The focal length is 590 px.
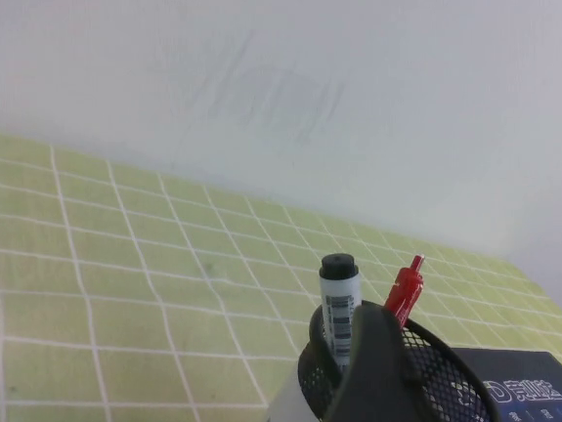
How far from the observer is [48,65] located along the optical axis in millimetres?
491

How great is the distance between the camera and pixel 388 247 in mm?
678

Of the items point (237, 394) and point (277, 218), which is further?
point (277, 218)

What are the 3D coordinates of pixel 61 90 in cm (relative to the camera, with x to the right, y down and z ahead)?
(-18.5, -10.2, 50.5)

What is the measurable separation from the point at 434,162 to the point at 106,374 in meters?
0.498

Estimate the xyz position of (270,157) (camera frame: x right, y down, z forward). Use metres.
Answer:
(-0.011, -0.055, 0.615)

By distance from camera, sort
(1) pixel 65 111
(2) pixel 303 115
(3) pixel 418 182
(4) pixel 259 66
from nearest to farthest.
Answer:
1. (1) pixel 65 111
2. (4) pixel 259 66
3. (2) pixel 303 115
4. (3) pixel 418 182

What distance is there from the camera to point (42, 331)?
0.319 metres

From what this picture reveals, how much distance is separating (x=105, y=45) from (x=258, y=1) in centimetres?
13.7

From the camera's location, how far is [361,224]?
708mm

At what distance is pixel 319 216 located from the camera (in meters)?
0.664

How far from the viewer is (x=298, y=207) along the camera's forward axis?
0.661m

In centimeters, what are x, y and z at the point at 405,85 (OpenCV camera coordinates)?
(13.1, -13.3, 63.1)

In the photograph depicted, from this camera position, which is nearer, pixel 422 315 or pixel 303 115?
pixel 422 315

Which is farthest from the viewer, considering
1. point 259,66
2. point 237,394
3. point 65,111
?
point 259,66

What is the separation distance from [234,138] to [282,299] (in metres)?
0.194

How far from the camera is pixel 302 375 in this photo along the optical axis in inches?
9.79

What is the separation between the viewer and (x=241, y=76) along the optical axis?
558 mm

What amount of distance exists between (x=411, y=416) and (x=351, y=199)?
618 mm

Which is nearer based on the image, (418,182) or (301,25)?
(301,25)

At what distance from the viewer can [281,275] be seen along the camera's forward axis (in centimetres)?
49.9

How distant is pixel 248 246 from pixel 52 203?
16.6 cm

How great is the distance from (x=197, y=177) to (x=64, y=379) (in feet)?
1.058
